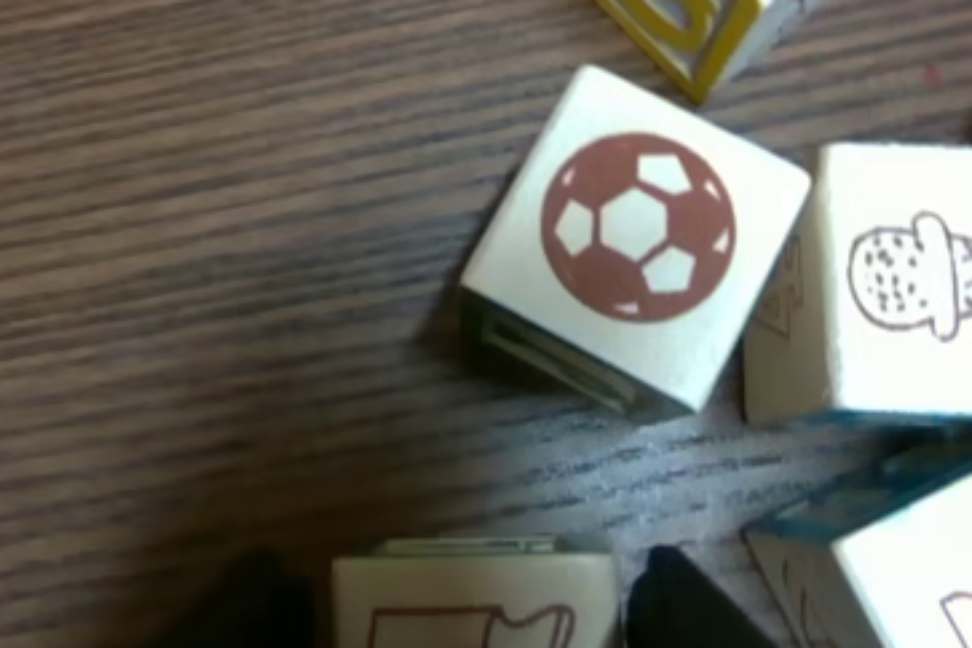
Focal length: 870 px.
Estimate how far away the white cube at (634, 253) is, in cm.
9.4
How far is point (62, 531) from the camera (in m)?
0.120
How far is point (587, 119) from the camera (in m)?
0.098
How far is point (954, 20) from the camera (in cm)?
13.3
